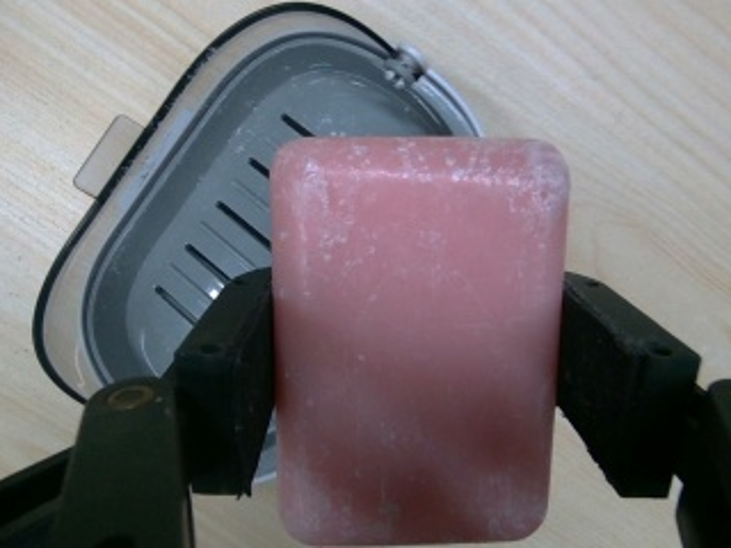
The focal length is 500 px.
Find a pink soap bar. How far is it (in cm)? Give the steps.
Pixel: (419, 234)
Opposite edges: (277, 341), (556, 341)
Size in pixels = 556 - 277 = 279 px
Real size ~ 4.6 cm
Depth = focal length * real size / size in pixels = 500 * 4.6 / 279 = 8.2 cm
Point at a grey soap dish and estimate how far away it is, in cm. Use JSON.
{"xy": [298, 74], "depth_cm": 14.8}
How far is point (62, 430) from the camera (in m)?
0.187
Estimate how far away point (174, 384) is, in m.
0.069
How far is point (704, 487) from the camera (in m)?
0.066
